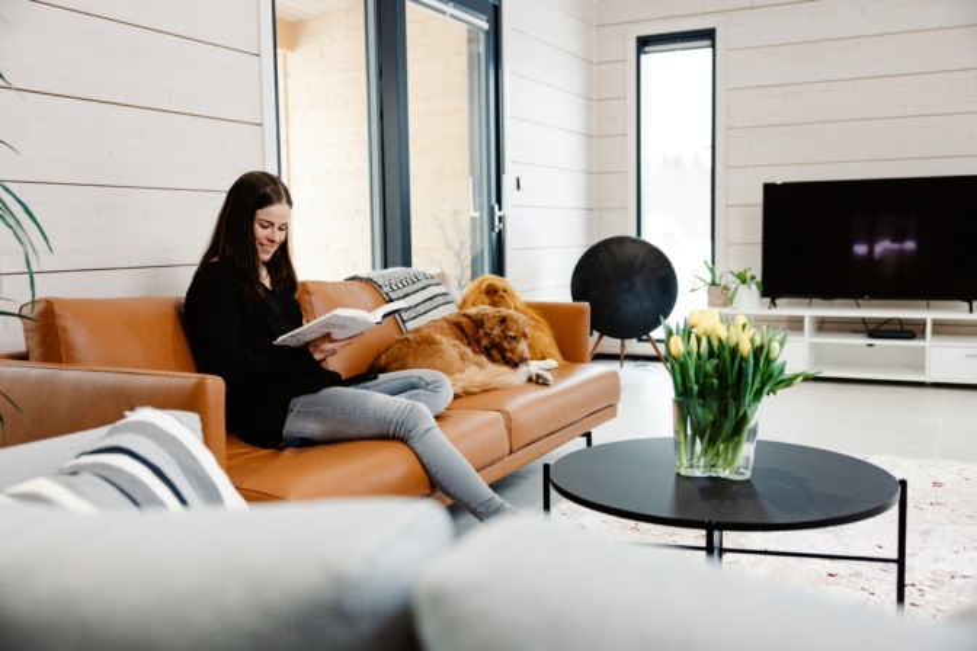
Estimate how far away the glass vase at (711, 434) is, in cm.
211.5
